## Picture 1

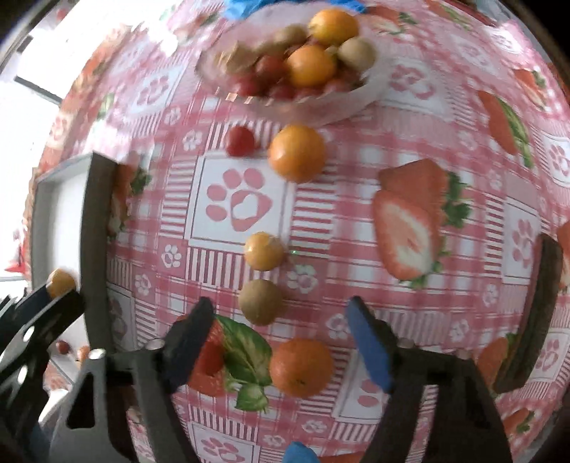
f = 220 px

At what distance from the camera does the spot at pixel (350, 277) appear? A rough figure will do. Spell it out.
Fourteen centimetres.
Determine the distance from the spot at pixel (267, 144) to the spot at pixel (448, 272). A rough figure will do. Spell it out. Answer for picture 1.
Seventeen centimetres.
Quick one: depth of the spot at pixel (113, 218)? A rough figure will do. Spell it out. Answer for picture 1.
Eighteen centimetres.
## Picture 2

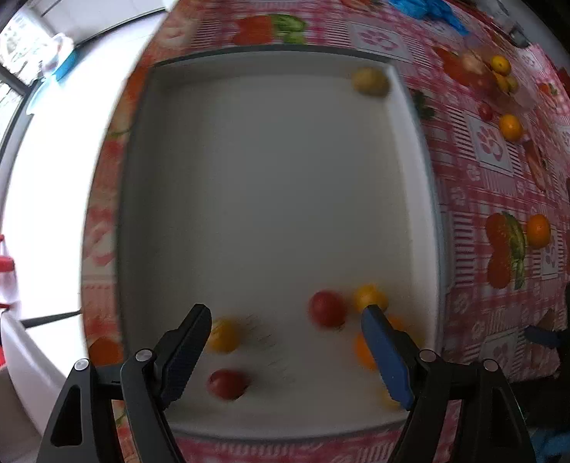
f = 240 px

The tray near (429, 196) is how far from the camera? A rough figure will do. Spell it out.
Fifteen centimetres.
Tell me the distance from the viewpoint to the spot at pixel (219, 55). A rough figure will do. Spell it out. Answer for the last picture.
Seventeen centimetres.
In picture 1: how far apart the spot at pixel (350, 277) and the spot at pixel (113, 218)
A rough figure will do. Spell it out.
Twenty-three centimetres.
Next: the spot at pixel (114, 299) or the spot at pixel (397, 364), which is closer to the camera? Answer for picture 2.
The spot at pixel (397, 364).
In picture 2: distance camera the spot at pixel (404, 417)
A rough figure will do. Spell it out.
Fifteen centimetres.
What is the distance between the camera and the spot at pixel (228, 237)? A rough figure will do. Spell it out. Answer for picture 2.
Seventeen centimetres.
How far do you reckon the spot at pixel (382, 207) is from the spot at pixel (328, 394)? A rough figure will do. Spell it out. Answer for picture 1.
Fifteen centimetres.
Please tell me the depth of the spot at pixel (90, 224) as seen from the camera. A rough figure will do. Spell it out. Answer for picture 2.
Fourteen centimetres.
